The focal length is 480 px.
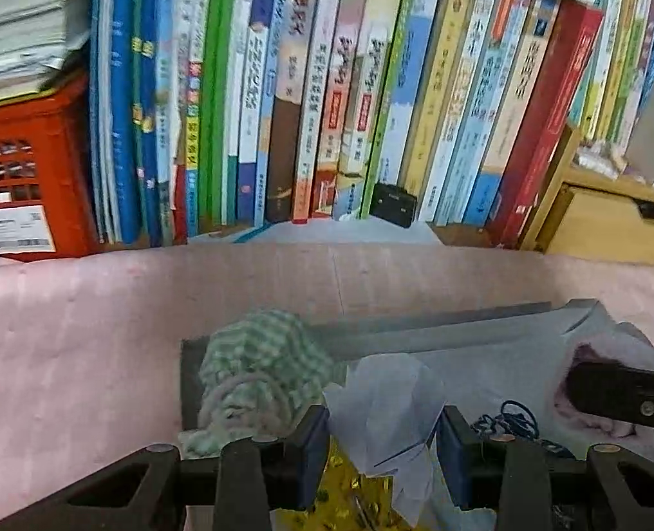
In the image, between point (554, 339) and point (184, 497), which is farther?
point (554, 339)

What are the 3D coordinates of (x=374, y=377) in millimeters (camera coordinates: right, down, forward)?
(14, 34, 144)

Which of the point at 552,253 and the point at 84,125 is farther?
the point at 552,253

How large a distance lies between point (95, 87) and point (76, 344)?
16.4cm

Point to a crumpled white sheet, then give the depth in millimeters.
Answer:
(390, 405), 137 millimeters

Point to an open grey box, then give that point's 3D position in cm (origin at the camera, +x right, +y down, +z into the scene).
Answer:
(422,331), at (5.8, 4.0, 28.9)

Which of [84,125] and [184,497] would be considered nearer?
[184,497]

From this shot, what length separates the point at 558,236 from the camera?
38.6 centimetres

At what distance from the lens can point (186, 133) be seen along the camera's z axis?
1.049 feet

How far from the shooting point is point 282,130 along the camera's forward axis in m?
0.349

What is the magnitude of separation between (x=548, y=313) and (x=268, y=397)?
0.694ft

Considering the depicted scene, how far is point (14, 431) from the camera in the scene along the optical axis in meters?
0.223

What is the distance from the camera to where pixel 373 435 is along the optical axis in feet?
0.441

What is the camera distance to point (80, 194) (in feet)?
1.007

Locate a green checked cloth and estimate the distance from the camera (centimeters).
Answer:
[261, 360], 22.4 centimeters

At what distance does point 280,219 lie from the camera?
402mm

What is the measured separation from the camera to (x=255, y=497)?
0.076 m

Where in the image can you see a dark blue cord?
(509,418)

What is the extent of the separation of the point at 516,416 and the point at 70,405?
0.258 meters

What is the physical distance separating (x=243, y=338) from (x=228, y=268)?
0.129 metres

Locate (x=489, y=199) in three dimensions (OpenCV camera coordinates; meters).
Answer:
(0.146, -0.062, 0.418)
